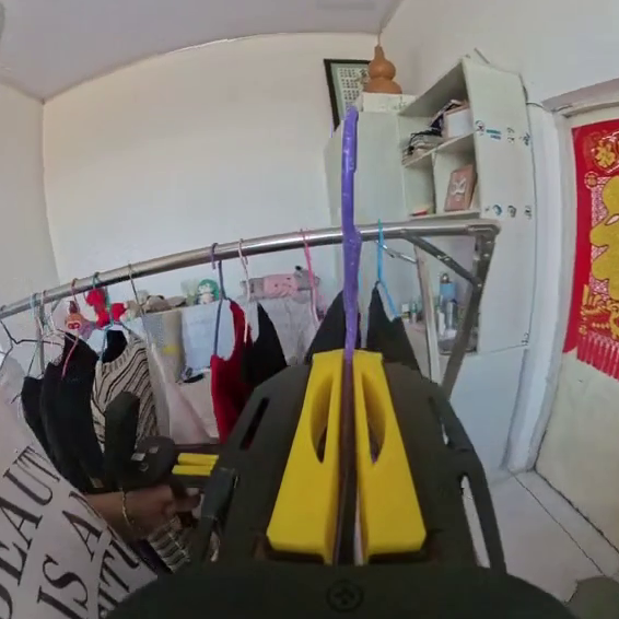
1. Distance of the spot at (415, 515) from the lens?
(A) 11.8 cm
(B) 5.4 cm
(B)
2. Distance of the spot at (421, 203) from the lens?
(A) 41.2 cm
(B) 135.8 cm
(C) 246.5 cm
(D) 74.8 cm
(B)
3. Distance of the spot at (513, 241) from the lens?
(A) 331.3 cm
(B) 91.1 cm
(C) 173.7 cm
(B)
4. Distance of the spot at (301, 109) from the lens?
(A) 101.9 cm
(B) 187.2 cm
(B)
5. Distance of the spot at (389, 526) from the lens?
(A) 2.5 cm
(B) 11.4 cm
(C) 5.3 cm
(C)
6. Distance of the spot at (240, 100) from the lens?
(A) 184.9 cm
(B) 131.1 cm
(A)
